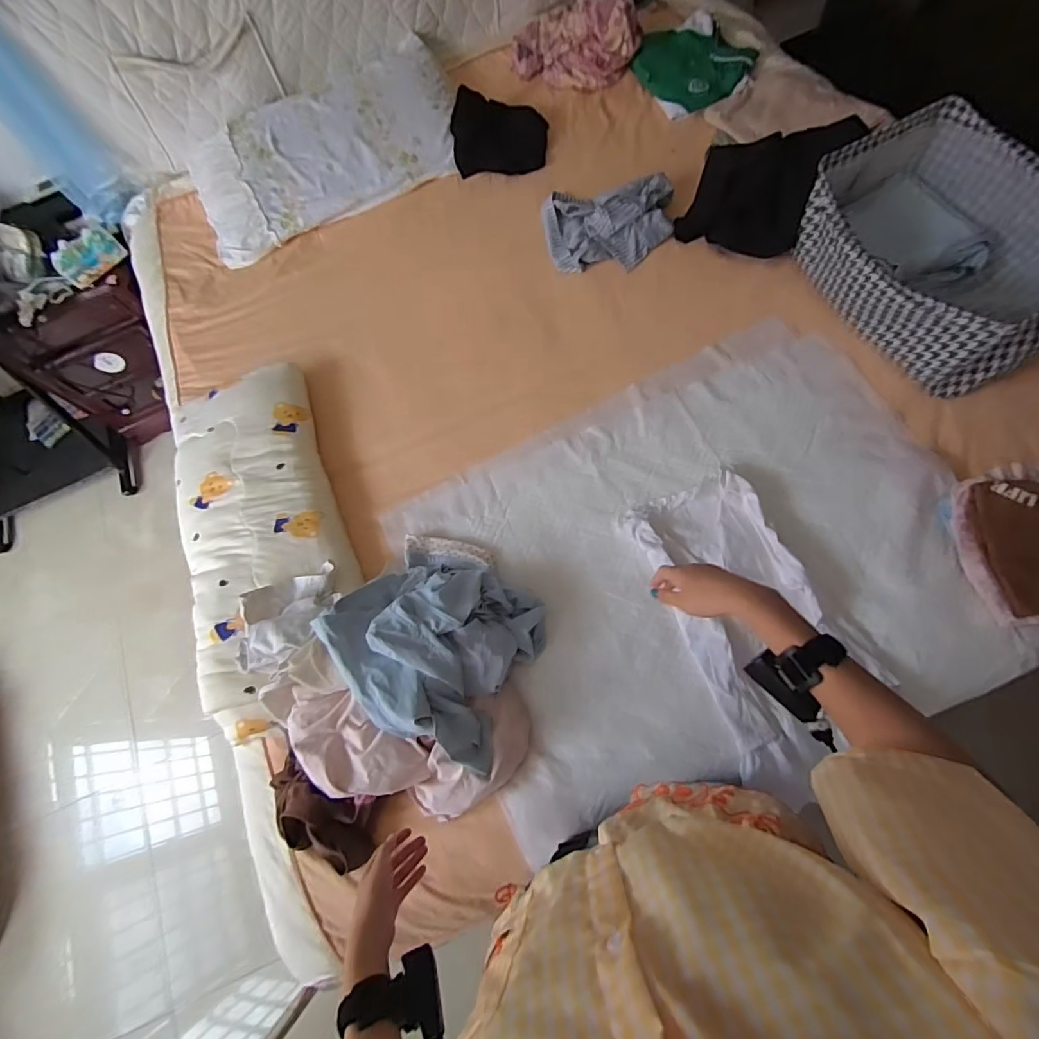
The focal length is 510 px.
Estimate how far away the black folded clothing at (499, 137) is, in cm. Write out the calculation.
Edge pixels: (450, 132), (548, 132)
Real span ≈ 25.5 cm
Apparent span = 548 - 450 = 98 px
Distance from the camera = focal length · real span / apparent span = 510 · 25.5 / 98 = 132.7 cm
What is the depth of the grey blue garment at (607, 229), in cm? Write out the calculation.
Edge pixels: (546, 243), (672, 221)
Real span ≈ 29.7 cm
Apparent span = √((672 - 546)² + (243 - 221)²) = 128 px
Distance from the camera = focal length · real span / apparent span = 510 · 29.7 / 128 = 118.3 cm
